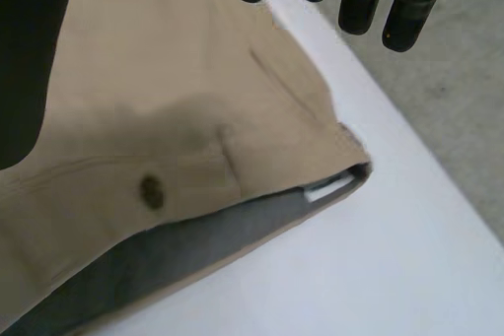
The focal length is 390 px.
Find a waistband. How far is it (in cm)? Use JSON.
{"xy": [171, 239], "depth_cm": 22.7}
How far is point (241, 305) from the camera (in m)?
0.23
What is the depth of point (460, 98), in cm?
62.7
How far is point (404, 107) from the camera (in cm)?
68.0
